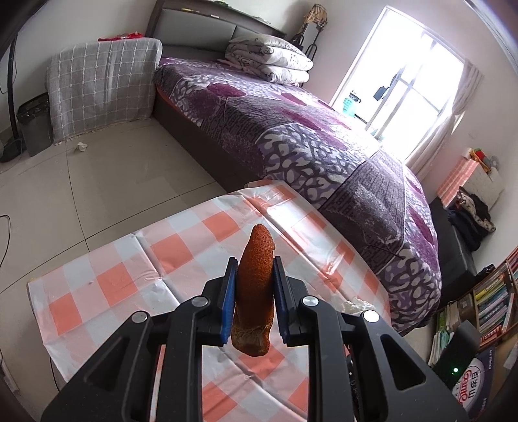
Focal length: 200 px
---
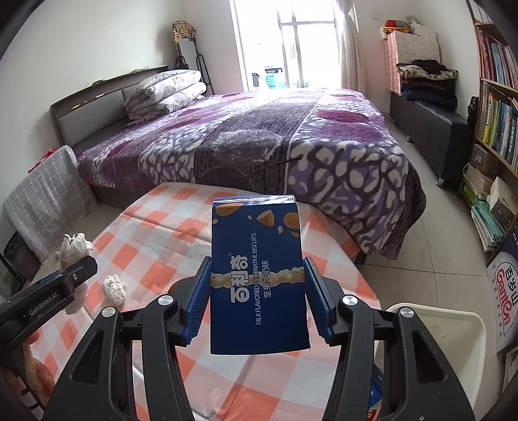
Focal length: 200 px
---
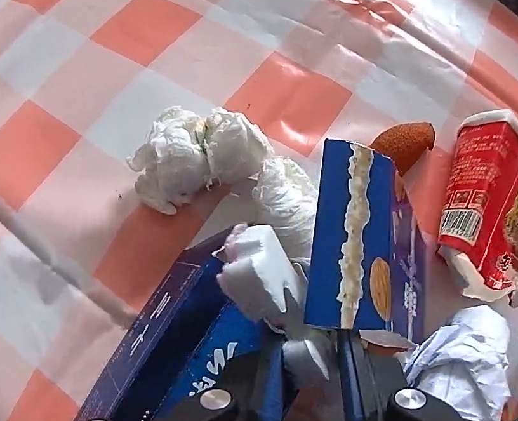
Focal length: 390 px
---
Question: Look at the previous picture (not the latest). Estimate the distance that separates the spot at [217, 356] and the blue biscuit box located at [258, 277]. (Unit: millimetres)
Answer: 173 mm

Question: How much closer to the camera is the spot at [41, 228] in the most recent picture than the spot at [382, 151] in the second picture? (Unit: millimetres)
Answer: 188 mm

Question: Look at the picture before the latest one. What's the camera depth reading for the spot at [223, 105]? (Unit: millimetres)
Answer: 1132 mm

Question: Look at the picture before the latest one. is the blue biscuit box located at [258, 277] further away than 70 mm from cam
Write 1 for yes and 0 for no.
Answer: 1

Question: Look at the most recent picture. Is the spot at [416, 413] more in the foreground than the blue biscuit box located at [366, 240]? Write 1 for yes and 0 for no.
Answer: 1

